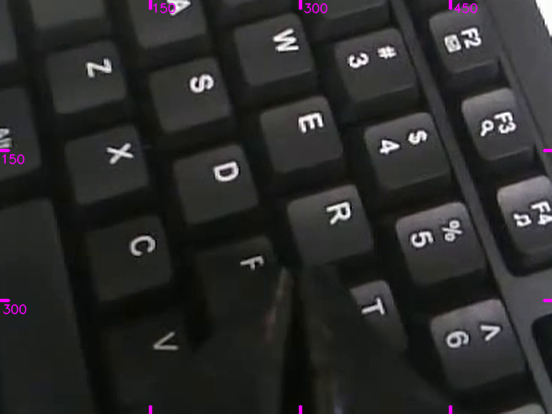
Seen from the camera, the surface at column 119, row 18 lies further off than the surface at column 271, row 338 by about 5.9 cm.
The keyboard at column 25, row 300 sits 13.7 cm from the camera.
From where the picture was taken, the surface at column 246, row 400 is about 7.7 cm away.
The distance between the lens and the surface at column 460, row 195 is 14.3 cm.
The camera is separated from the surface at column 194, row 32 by 14.8 cm.
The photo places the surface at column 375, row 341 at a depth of 9.1 cm.
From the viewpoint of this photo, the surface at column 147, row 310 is 13.7 cm away.
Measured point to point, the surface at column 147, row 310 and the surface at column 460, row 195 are 6.4 cm apart.
